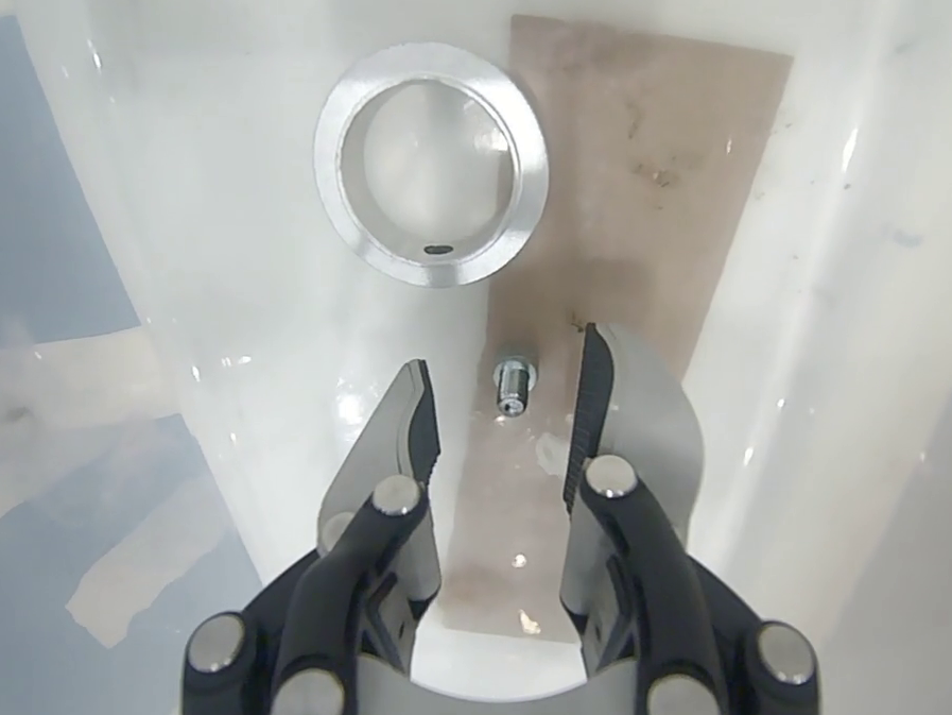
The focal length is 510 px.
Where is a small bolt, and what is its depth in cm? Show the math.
Pixel: (515, 386)
Edges: (515, 355), (515, 416)
Apparent size = 416 - 355 = 61 px
Actual size: about 1.7 cm
Distance from the camera = focal length * actual size / apparent size = 510 * 1.7 / 61 = 14.2 cm
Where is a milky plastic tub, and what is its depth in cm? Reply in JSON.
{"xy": [858, 145], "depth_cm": 11.3}
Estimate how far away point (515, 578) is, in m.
0.20
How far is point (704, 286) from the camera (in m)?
0.13
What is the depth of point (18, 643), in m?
0.10
